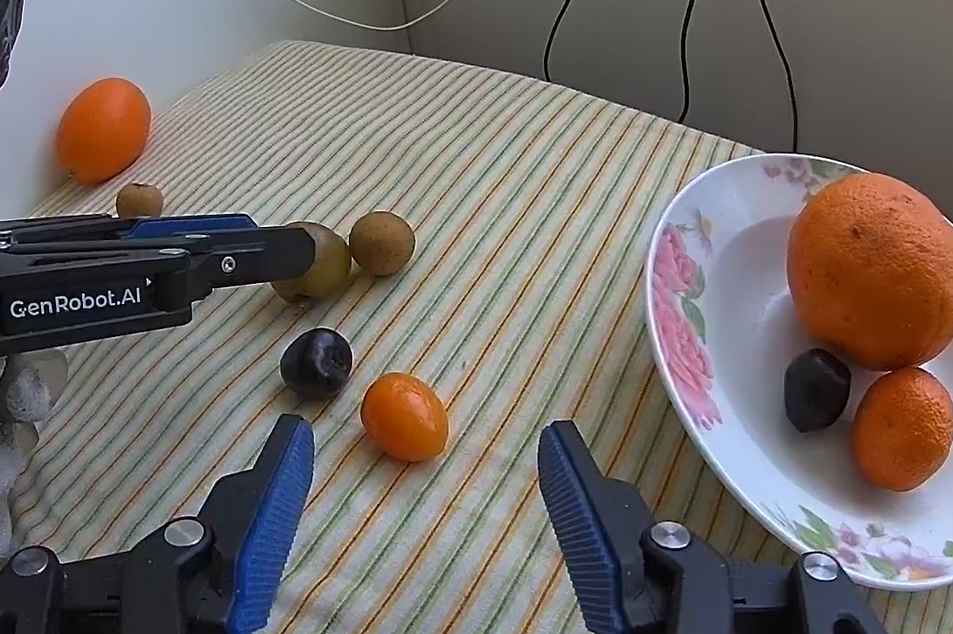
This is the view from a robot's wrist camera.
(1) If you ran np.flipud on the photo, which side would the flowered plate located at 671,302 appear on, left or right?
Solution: Right
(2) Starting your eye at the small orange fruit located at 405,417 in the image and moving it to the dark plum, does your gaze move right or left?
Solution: Right
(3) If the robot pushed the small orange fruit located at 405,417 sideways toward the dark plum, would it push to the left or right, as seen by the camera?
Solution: Right
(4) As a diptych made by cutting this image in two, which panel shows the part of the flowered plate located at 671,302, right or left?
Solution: Right
